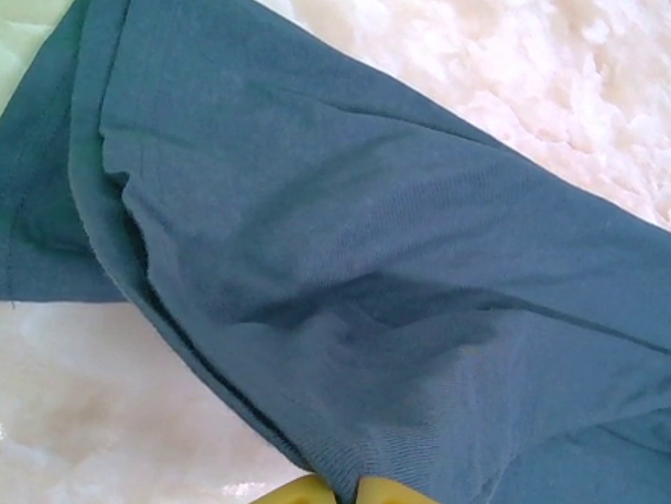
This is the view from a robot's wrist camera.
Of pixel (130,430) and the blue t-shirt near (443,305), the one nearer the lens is pixel (130,430).
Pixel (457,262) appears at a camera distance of 0.27 meters.
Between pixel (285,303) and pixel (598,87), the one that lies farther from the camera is pixel (598,87).
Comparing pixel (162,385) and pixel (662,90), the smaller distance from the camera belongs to pixel (162,385).
